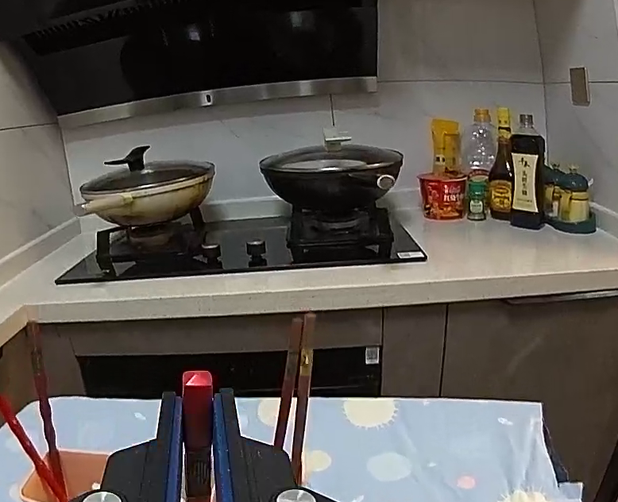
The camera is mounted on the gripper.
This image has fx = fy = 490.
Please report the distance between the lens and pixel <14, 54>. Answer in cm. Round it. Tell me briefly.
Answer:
By my estimate, pixel <14, 54> is 104 centimetres from the camera.
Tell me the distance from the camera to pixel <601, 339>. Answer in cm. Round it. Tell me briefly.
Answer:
Pixel <601, 339> appears at a camera distance of 89 centimetres.
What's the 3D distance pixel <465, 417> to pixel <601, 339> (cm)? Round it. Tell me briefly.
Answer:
The distance of pixel <465, 417> from pixel <601, 339> is about 55 centimetres.
